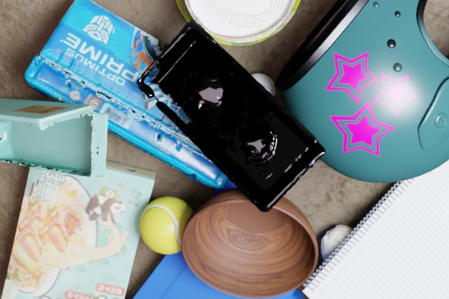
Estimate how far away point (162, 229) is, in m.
0.824
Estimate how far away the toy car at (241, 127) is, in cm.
78.1
